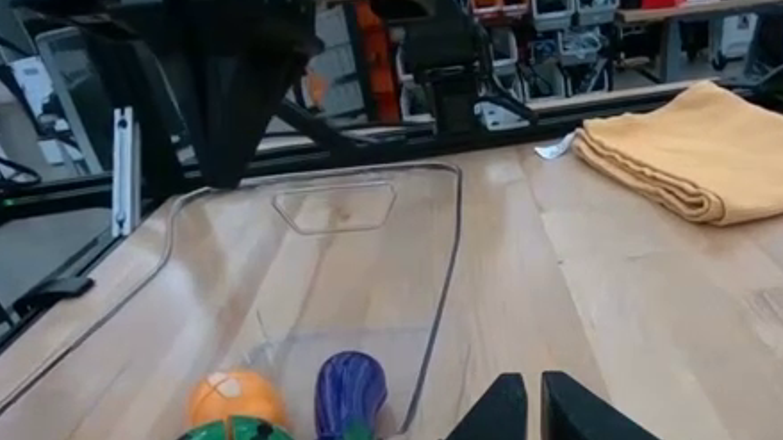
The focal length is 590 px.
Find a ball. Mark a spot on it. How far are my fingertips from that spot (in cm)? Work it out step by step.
Where the fingertips would meet: pixel (523, 393), depth ~ 10.9 cm
Ball: pixel (234, 392), depth ~ 27.1 cm
Forward = object depth - fingertip depth = 27.1 - 10.9 = 16.2 cm
Right of the fingertips ~ -11.8 cm
Down from the fingertips ~ 2.7 cm
Distance = sqrt(forward**2 + right**2 + down**2) = sqrt(16.2**2 + (-11.8)**2 + 2.7**2) = 20.2 cm
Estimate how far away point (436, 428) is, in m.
0.28
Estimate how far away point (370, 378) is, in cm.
27.5
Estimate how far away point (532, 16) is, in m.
1.54
